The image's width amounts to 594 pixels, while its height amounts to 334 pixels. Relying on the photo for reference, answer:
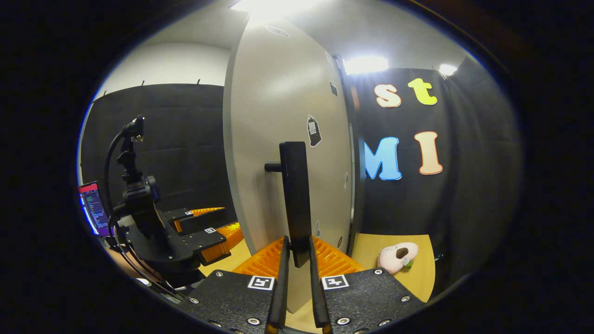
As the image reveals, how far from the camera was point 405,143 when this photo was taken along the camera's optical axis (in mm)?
652

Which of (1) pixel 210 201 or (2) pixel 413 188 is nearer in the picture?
(2) pixel 413 188

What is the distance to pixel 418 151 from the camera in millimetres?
603

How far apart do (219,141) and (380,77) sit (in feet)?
3.831

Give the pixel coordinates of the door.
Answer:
(274,139)

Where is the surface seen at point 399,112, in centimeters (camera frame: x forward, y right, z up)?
(64.5, 58.5, 37.8)

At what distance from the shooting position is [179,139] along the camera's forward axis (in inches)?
26.43

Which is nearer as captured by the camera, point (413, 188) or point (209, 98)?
point (413, 188)

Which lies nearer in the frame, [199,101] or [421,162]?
[421,162]

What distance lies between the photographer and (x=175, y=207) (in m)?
0.648

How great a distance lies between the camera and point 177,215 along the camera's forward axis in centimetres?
21.7

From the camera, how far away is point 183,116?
0.667 metres

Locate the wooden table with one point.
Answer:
(417, 269)

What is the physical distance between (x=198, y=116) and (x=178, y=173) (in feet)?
1.402

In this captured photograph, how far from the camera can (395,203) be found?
701 millimetres

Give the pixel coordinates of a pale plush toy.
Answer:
[397,256]

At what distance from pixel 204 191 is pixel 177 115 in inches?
23.39

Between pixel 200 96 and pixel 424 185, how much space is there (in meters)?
1.521

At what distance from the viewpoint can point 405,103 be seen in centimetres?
60.8

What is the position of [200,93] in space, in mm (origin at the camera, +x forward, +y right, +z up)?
(727, -668, 602)

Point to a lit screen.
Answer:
[94,208]
